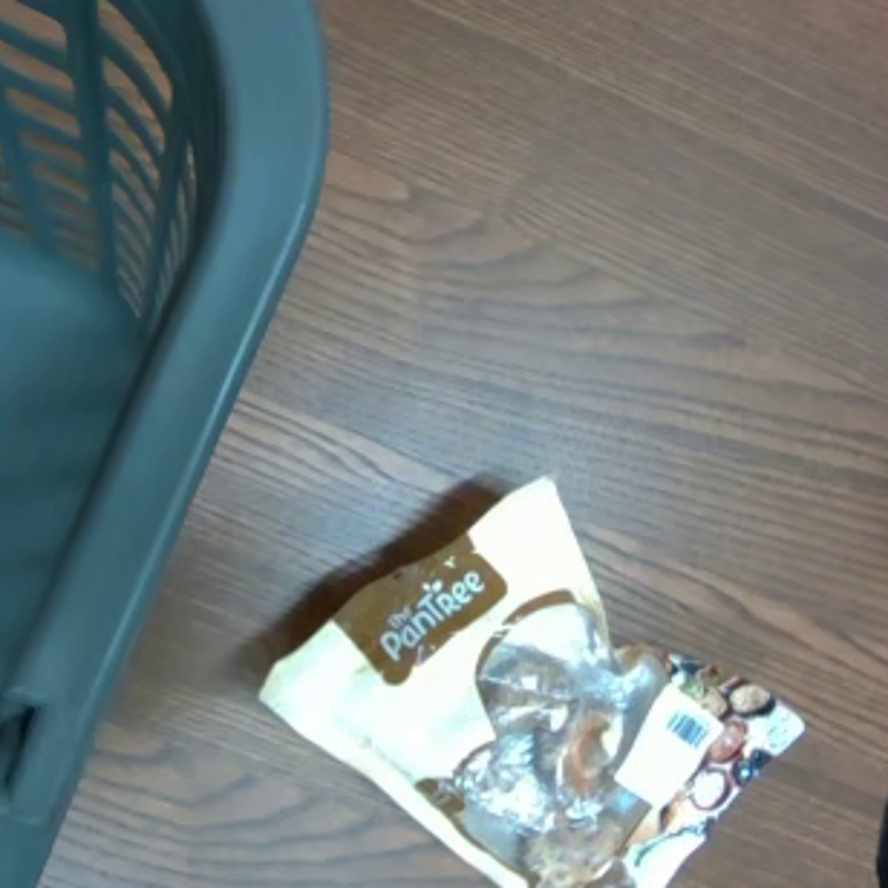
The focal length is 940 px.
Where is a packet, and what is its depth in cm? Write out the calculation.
Position in the image: (560, 745)
Endpoints: (389, 575), (699, 847)
Size in pixels = √((699 − 389)² + (847 − 575)²) = 412 px
True size ≈ 19.7 cm
Distance = focal length × true size / size in pixels = 940 × 19.7 / 412 = 44.9 cm
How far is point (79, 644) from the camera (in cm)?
14.9
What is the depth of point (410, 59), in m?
0.457
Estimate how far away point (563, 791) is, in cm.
41.7
